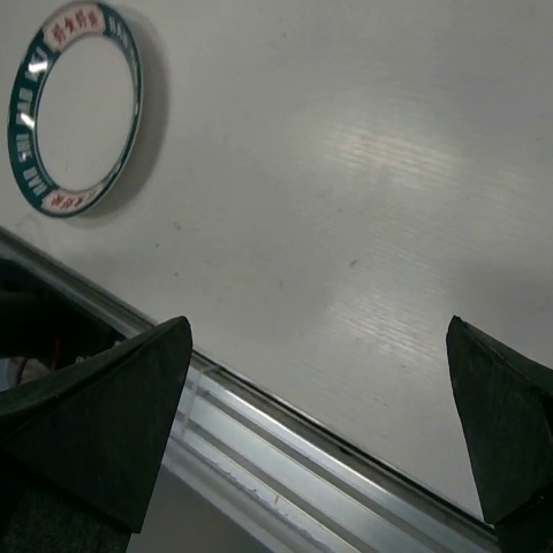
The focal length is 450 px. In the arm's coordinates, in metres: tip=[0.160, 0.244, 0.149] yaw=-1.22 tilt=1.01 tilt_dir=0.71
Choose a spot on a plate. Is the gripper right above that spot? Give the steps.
Plate: pixel (76, 91)
Where the gripper would land: (439, 313)
Error right in the picture: about -0.354 m
Error up in the picture: about 0.207 m
Picture right, in the arm's axes = (cos(yaw), sin(yaw)) = (cos(-1.22), sin(-1.22)) = (0.344, -0.939)
Picture up, in the arm's axes = (-sin(yaw), cos(yaw)) = (0.939, 0.344)
Move = error right * picture right + error up * picture up = -0.354 * (0.344, -0.939) + 0.207 * (0.939, 0.344) = (0.073, 0.404) m
Target = tip + move = (0.160, 0.244) + (0.073, 0.404) = (0.233, 0.648) m
Distance to move = sqrt(0.073^2 + 0.404^2) = 0.411 m
Lined up (within 0.02 m)? 0.411 >= 0.02, so no
